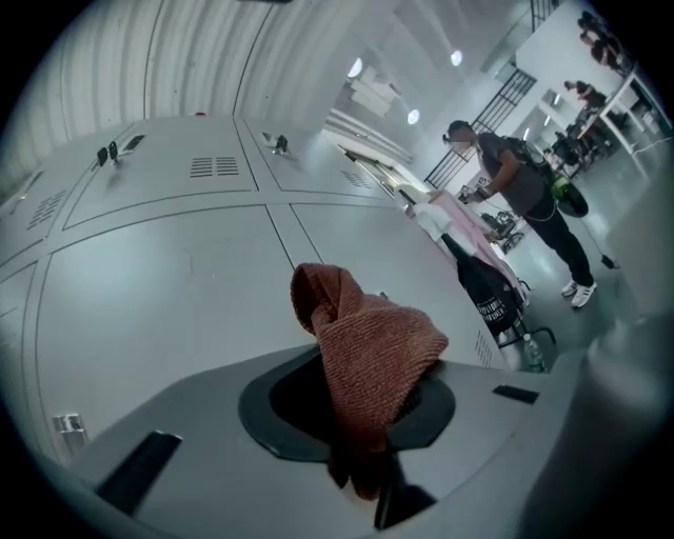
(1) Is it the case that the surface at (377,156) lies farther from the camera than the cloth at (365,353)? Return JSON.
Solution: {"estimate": true}
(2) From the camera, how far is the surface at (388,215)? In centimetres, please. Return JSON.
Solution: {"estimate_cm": 30.6}
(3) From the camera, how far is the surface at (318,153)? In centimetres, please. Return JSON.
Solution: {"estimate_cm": 35.6}
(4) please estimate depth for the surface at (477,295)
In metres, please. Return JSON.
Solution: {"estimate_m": 0.715}
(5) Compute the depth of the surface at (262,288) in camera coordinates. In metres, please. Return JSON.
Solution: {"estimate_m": 0.115}
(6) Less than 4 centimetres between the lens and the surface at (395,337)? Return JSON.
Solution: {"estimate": false}
